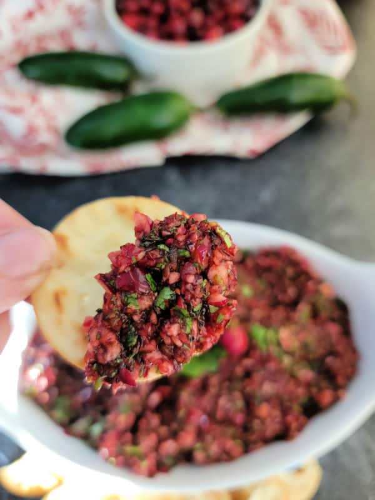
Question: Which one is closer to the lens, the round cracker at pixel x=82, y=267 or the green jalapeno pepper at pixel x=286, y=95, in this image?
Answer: The round cracker.

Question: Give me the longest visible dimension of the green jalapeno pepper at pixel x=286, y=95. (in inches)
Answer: 2.2 inches.

